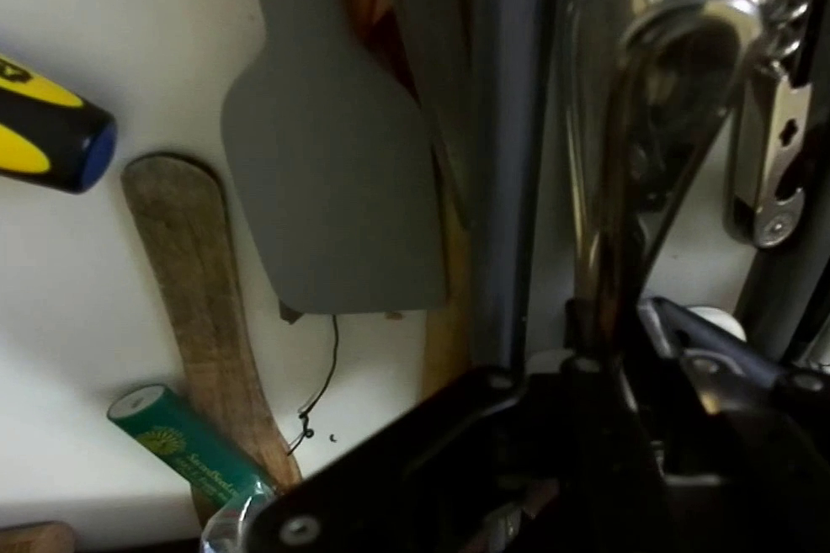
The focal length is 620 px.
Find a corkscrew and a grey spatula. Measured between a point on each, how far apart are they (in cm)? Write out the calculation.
Corkscrew: pixel (774, 171), depth ≈ 17.7 cm
Grey spatula: pixel (335, 188), depth ≈ 17.2 cm
Difference in the image plane ≈ 12.5 cm
Depth difference = 17.7 − 17.2 = 0.5 cm
Total distance = √(difference in the image plane² + depth difference²) = √(12.5² + 0.5²) = 12.5 cm
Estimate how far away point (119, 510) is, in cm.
28.0
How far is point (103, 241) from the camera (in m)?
0.193
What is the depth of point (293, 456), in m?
0.266
